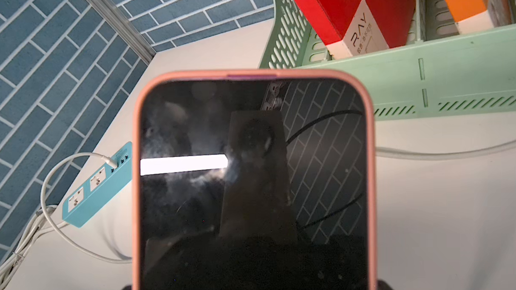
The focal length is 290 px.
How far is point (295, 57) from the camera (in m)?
0.411
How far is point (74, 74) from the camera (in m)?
0.670
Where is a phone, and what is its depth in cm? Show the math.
Location: (255, 162)
Endpoints: (133, 223), (375, 223)
Size in the image = 375 - 133 = 242 px
Physical size ≈ 6.8 cm
Distance from the camera = focal length × physical size / size in the image = 290 × 6.8 / 242 = 8.1 cm
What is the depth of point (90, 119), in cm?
69.7
